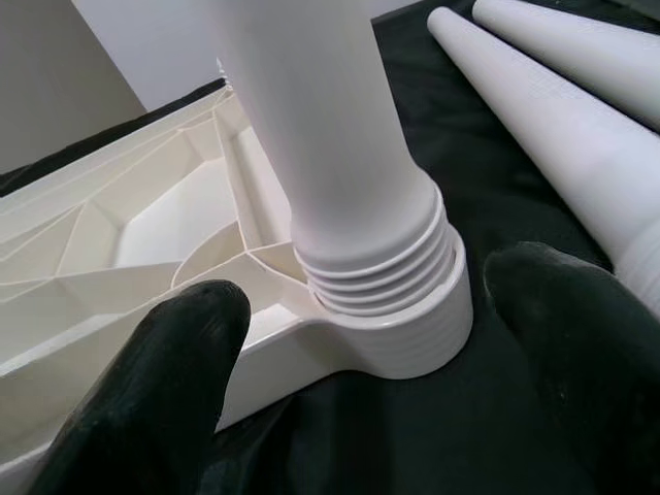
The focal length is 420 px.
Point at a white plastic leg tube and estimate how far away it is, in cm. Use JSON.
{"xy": [376, 242], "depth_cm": 12.3}
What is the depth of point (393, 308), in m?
0.13
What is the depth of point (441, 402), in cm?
14.5
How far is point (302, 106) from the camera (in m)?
0.10
